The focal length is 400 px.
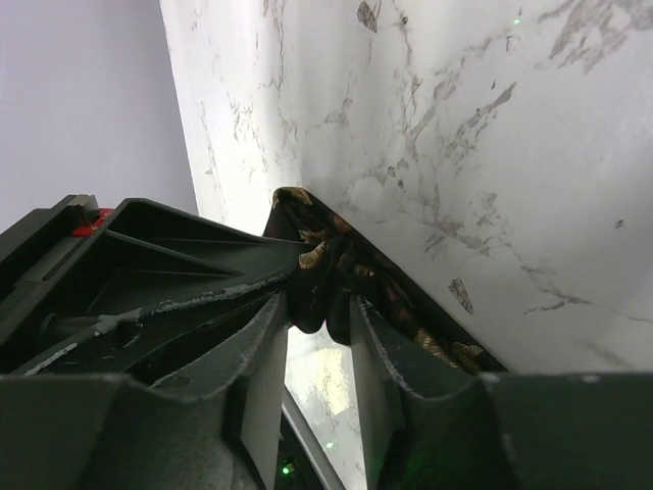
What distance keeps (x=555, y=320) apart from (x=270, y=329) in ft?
0.23

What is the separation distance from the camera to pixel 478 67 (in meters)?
0.09

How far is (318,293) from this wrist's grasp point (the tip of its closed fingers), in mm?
7

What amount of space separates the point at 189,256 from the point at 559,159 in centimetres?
11.8

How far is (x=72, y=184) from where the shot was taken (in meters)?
0.41

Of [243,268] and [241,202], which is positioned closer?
[243,268]

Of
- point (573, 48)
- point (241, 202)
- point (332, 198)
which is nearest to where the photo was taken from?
point (573, 48)

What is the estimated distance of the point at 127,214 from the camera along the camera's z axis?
153 millimetres

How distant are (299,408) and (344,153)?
24.6 centimetres

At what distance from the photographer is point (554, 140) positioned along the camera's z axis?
3.10 inches

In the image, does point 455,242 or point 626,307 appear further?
point 455,242

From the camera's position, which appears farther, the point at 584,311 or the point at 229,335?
the point at 229,335

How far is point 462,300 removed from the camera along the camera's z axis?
0.380 ft

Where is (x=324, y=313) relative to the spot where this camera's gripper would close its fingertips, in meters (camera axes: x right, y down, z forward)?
(0.002, 0.007, 0.012)

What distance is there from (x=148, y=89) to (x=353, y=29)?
34.5 centimetres

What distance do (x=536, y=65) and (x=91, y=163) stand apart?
441mm

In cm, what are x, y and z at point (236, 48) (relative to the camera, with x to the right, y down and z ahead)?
(-4.7, -10.6, 21.2)

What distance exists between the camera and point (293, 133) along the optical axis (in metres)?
0.18

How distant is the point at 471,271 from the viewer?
0.358ft

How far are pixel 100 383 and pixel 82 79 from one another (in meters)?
0.43

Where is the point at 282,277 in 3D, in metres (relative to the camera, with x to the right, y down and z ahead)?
(-0.016, 0.012, 0.149)

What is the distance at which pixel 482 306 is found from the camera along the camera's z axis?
0.11 meters

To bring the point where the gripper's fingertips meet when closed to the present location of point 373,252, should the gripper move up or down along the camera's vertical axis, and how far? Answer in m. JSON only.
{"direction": "up", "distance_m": 0.018}

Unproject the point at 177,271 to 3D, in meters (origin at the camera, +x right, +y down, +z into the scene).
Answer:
(-0.054, 0.009, 0.145)

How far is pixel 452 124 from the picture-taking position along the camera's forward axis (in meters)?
0.10

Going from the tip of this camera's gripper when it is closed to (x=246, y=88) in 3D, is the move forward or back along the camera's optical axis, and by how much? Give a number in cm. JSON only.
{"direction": "forward", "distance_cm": 6.7}

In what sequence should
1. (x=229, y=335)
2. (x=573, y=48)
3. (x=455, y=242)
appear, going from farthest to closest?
1. (x=229, y=335)
2. (x=455, y=242)
3. (x=573, y=48)
